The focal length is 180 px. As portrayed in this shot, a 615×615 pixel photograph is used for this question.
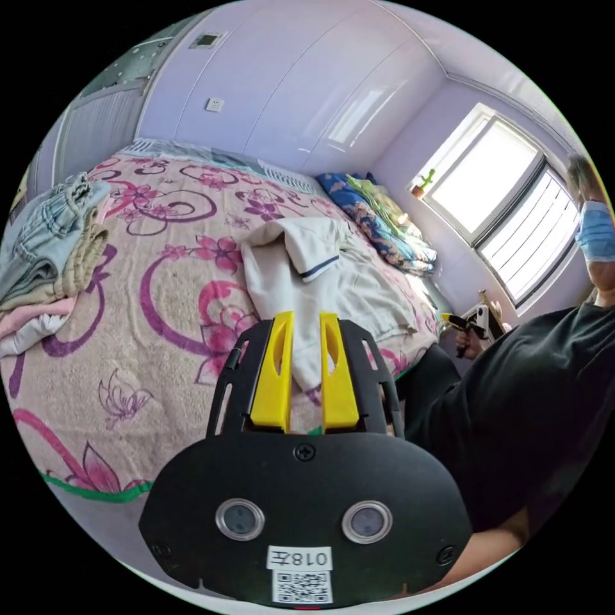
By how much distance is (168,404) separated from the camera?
0.145 m

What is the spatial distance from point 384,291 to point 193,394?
62.2 centimetres

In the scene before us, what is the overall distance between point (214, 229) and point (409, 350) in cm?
65.4

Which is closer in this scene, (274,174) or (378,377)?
(378,377)

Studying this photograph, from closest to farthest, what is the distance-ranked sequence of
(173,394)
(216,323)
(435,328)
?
(173,394) → (216,323) → (435,328)

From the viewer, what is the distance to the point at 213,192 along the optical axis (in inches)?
18.12

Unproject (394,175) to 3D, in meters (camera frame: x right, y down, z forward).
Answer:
(0.844, -1.365, 1.365)

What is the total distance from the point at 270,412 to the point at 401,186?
2.009m

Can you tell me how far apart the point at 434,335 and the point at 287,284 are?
2.329ft

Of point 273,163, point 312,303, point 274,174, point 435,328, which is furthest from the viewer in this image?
point 273,163

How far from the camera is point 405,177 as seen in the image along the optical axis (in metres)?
1.295

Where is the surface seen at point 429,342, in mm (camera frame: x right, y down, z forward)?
(479, 116, 619)

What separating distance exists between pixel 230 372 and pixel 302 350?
0.704 feet

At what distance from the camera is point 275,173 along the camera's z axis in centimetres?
100.0

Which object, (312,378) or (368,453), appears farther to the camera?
(312,378)

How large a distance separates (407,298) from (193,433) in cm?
88.6

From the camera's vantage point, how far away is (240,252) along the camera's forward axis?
0.368 m

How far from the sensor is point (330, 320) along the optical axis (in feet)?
0.368

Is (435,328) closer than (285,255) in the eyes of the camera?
No

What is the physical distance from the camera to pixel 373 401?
0.218 feet

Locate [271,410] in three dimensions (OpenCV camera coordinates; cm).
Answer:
(-1.5, 3.8, 6.4)

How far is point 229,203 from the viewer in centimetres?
47.0

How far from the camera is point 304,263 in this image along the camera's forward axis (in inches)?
14.71
